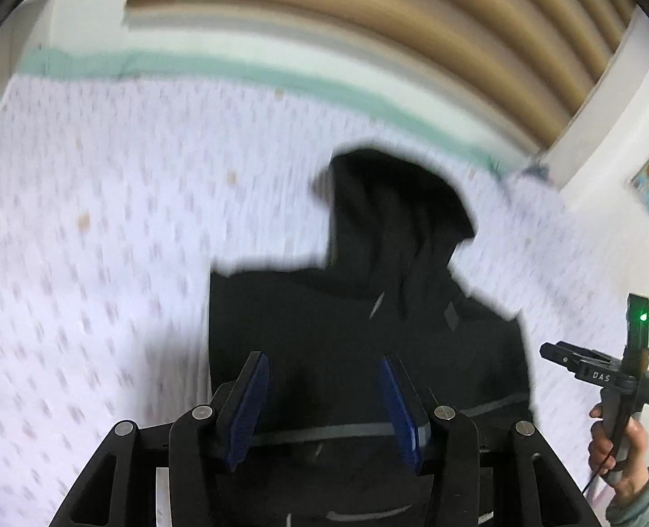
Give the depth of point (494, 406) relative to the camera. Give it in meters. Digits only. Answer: 0.297
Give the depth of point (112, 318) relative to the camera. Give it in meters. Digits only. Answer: 0.213
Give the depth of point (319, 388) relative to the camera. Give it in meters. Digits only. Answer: 0.240
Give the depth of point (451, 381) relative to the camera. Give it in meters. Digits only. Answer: 0.302
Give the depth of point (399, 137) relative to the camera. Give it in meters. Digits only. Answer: 0.625
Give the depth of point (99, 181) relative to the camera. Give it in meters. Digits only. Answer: 0.279
